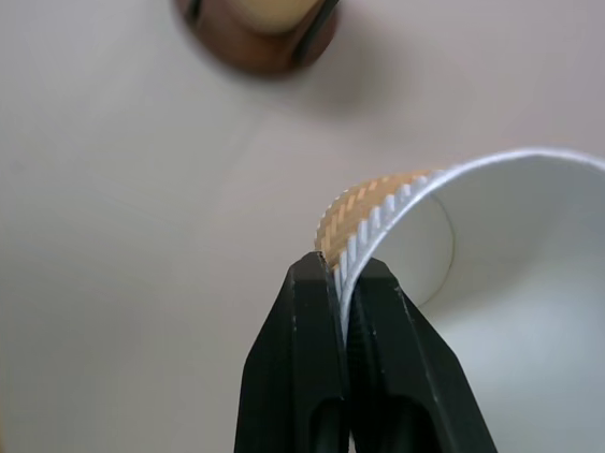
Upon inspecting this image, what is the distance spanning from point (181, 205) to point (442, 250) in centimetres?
15.6

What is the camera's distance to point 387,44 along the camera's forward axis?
293mm

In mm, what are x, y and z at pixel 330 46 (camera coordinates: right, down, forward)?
(18, -119, 279)

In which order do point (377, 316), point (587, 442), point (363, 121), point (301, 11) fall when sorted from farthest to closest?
point (363, 121) > point (301, 11) > point (587, 442) > point (377, 316)

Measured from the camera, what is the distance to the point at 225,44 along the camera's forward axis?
0.830 ft

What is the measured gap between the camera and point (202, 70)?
0.25 metres

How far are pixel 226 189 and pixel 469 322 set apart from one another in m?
0.16

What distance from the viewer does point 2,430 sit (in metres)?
0.20

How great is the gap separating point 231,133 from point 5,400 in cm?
18.5

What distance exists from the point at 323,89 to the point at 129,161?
0.427ft

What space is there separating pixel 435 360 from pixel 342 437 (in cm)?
1.8

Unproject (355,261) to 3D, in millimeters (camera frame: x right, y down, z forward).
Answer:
(9, 6, 72)

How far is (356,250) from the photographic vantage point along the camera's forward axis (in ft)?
0.24

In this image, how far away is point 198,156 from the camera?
0.25 m

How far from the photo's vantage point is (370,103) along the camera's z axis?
286mm

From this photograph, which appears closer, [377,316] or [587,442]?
[377,316]

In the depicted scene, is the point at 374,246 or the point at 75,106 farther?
the point at 75,106

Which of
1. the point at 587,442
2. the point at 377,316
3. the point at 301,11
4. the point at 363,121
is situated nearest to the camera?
the point at 377,316

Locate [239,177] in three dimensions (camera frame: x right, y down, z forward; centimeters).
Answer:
(-3.8, -2.9, 25.4)

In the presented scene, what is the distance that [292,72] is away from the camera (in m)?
0.27

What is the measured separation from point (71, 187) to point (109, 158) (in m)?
0.03

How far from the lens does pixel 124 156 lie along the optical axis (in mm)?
233

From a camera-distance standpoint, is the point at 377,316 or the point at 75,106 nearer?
the point at 377,316
